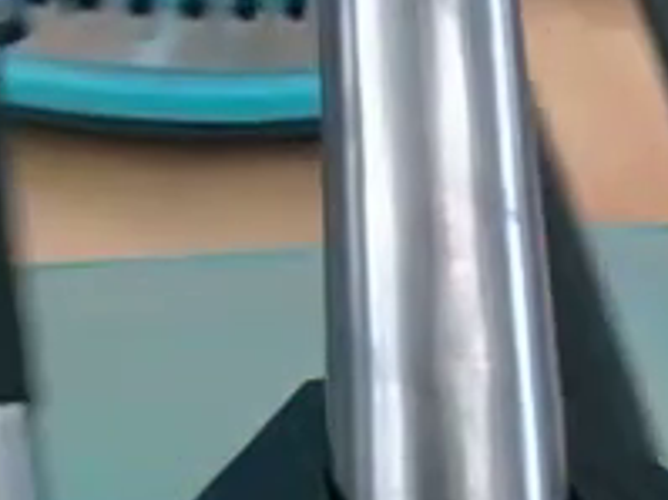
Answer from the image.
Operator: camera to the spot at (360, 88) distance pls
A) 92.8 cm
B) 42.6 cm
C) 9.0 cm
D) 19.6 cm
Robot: C)
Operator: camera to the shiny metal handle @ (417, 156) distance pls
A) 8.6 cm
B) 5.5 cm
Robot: A)
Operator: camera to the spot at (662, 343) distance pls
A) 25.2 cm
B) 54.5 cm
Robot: A)
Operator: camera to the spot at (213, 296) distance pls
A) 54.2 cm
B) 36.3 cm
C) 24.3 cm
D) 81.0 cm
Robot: C)
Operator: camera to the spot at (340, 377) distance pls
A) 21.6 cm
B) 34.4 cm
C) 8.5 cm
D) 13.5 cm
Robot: C)
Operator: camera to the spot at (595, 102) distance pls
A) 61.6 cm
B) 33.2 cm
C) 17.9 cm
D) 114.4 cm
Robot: B)
